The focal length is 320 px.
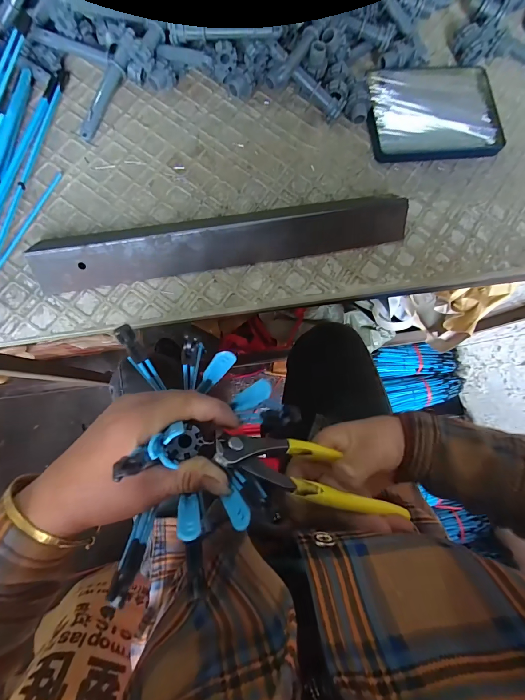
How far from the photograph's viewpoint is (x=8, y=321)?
26.0cm

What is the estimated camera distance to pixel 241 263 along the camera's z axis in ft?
0.919

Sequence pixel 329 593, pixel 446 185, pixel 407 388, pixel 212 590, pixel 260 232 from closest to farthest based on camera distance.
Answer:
1. pixel 329 593
2. pixel 212 590
3. pixel 260 232
4. pixel 446 185
5. pixel 407 388

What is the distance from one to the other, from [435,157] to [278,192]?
0.161 metres

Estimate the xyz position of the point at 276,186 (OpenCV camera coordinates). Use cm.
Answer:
(1.3, -15.3, 29.7)

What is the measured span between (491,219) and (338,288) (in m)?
0.172

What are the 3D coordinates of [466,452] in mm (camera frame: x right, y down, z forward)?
(172, 87, 267)

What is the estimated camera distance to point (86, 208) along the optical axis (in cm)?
27.9

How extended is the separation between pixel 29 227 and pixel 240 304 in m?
0.190

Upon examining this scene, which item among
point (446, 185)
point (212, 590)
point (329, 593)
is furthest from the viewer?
point (446, 185)

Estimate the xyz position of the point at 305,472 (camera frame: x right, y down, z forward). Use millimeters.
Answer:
(35, 100, 258)

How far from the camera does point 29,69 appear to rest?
275 millimetres

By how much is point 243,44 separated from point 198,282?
0.208m

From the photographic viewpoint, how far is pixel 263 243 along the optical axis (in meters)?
0.271

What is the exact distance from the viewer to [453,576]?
17.0 centimetres

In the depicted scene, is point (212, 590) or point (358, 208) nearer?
point (212, 590)

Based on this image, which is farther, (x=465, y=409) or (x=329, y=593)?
(x=465, y=409)

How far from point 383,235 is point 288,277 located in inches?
3.87

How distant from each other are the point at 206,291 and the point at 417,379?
2.938 feet

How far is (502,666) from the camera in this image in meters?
0.135

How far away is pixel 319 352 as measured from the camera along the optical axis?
0.532m

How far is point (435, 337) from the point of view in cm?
87.3

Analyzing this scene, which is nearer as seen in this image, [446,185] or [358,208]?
[358,208]
